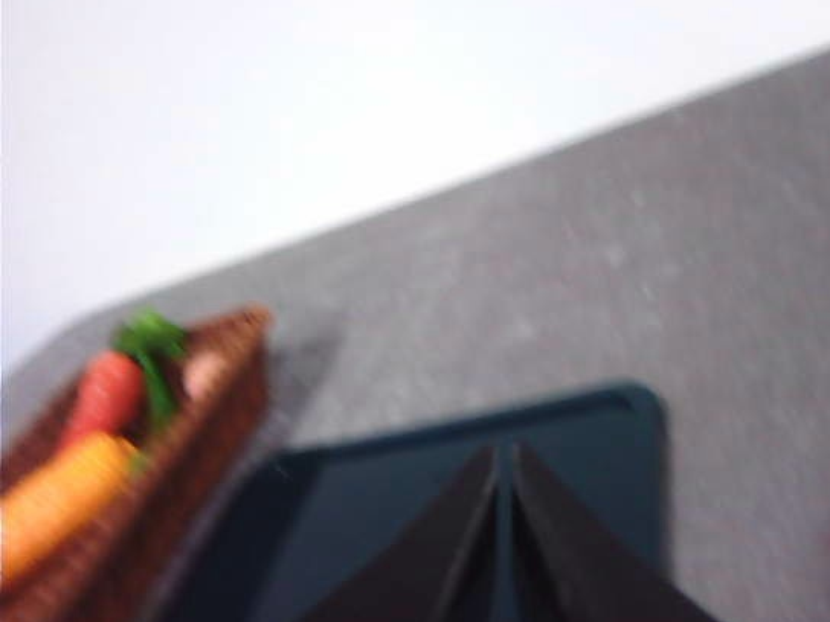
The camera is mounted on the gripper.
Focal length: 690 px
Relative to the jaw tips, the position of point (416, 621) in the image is lower.
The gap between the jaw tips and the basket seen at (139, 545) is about 13.7 in.
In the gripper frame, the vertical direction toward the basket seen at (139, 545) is down.
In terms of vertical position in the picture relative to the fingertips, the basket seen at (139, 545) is further down.
